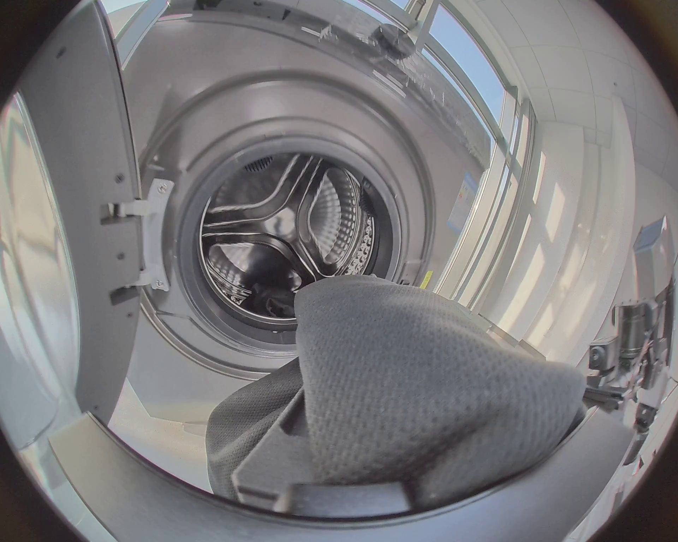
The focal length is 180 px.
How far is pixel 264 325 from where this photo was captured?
31.2 centimetres

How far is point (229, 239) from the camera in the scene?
442 mm

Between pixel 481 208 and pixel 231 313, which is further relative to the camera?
pixel 481 208

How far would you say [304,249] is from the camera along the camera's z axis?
53.1 cm

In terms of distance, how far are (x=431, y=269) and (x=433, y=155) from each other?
20.9 cm

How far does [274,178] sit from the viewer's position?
428 millimetres

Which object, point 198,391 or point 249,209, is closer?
point 198,391

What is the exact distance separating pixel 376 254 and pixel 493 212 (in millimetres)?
2064

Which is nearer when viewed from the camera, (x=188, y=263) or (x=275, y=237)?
(x=188, y=263)

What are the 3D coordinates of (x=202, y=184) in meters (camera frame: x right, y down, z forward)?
(-0.141, -0.089, 0.151)

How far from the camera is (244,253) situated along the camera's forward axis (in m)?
0.473

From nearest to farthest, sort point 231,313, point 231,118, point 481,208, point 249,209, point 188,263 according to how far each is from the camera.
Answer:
point 231,118 < point 188,263 < point 231,313 < point 249,209 < point 481,208

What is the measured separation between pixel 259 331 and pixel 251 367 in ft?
0.224

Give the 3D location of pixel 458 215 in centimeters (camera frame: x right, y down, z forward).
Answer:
(23.4, -10.8, 31.3)

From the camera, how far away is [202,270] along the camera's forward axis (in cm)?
23.7

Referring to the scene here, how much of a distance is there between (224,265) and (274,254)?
5.76 inches

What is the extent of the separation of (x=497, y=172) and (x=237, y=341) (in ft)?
8.121

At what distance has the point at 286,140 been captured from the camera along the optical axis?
16.4 cm

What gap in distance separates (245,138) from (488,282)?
2382 millimetres

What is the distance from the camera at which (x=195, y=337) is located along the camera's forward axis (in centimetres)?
21.9

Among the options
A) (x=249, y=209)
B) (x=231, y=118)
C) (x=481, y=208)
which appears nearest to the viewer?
(x=231, y=118)

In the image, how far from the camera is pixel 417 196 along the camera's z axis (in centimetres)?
26.4

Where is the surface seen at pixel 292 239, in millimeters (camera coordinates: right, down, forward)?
(-129, -86, 500)
